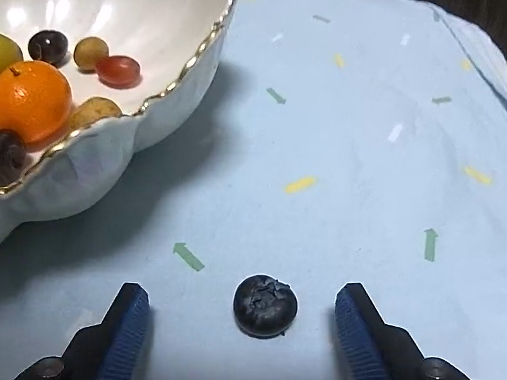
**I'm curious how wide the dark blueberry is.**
0.8 inches

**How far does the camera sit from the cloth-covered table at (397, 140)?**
7.5 inches

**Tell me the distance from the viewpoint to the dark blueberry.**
4.9 inches

